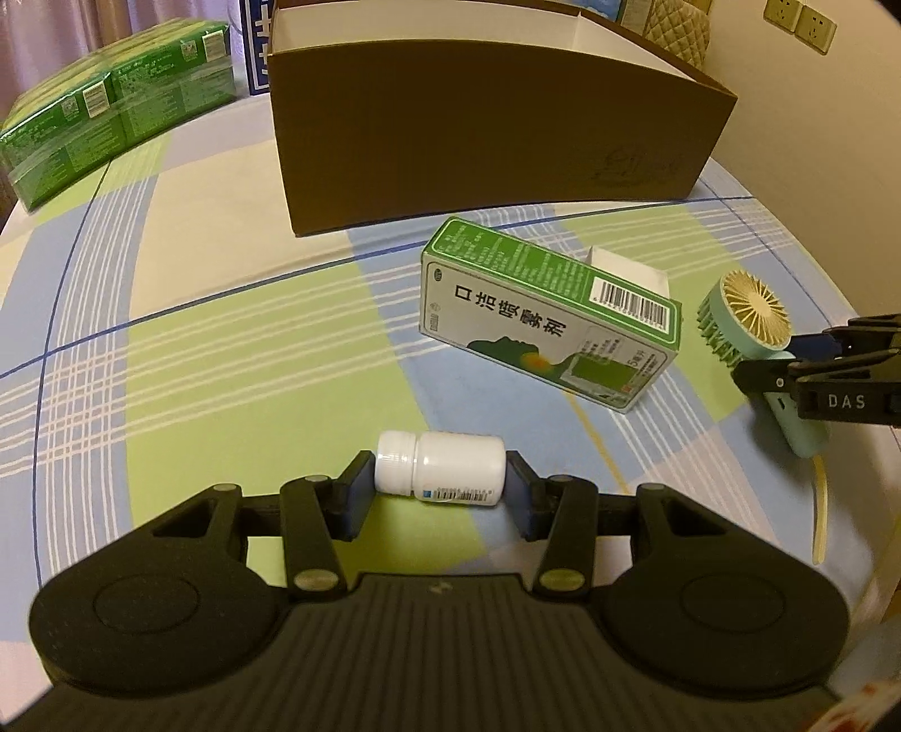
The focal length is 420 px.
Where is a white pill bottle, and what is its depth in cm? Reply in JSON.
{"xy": [433, 466], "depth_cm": 14.1}
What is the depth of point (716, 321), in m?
0.215
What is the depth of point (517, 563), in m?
0.154
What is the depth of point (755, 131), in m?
0.630
